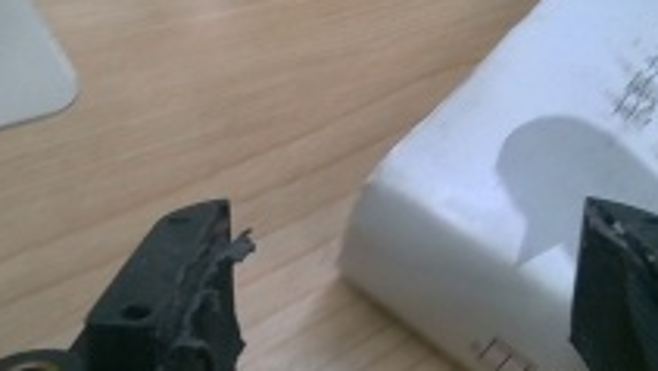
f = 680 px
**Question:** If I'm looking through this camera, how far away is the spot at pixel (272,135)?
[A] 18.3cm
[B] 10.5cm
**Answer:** A

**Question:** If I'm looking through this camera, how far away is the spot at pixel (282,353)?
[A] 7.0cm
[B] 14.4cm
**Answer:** B

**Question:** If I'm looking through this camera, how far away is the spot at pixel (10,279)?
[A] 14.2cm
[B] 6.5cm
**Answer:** A

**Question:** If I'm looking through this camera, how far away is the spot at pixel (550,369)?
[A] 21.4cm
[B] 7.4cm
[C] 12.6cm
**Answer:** C

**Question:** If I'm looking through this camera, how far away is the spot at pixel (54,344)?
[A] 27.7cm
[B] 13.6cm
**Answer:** B

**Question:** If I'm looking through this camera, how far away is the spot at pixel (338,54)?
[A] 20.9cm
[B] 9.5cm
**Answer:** A

